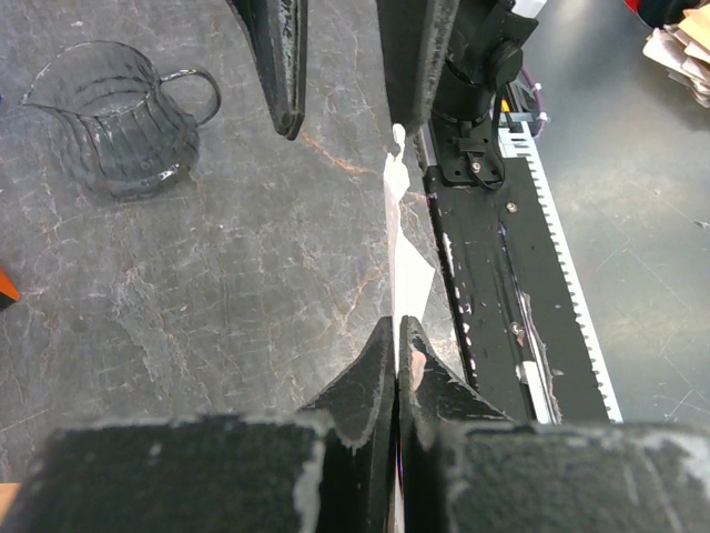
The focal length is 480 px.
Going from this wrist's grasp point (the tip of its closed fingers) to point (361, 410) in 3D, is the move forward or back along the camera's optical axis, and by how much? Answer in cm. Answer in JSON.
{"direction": "back", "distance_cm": 6.9}

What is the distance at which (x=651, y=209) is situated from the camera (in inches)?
19.44

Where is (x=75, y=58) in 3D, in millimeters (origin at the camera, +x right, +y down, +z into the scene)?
(-220, -166, 404)

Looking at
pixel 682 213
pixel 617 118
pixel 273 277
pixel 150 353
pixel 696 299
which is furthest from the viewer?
pixel 617 118

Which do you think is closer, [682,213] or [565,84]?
[682,213]

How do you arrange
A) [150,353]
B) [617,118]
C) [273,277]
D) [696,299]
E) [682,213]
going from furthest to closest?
[617,118], [682,213], [696,299], [273,277], [150,353]

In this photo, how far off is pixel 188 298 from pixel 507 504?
1.336ft

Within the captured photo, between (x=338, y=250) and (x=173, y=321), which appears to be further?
(x=338, y=250)

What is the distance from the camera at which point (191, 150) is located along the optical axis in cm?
44.9

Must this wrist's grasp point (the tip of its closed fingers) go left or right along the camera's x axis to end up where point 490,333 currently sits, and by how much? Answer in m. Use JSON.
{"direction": "right", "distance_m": 0.108}

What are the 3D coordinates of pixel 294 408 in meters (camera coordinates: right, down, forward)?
(-0.046, 0.110, 0.381)

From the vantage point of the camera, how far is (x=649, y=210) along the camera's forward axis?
492 millimetres

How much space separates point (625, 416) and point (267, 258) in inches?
13.55

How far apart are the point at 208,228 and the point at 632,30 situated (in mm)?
607

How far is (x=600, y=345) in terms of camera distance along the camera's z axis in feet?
1.389

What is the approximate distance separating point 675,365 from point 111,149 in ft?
1.716

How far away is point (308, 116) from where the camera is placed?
500 mm

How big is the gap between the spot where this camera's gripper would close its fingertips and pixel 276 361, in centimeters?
26.4

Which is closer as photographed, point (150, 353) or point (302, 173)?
point (150, 353)

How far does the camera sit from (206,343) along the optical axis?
396 millimetres

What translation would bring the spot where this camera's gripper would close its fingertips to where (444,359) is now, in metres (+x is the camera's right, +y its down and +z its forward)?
(0.064, 0.061, 0.259)

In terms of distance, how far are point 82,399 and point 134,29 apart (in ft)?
1.232

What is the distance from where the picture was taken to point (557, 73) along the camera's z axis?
1.849 feet

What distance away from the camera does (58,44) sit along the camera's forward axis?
502 mm

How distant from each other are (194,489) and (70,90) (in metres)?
0.478

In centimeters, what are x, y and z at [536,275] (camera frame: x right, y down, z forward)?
(17.5, 0.9, 44.6)

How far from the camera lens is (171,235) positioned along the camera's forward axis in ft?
1.411
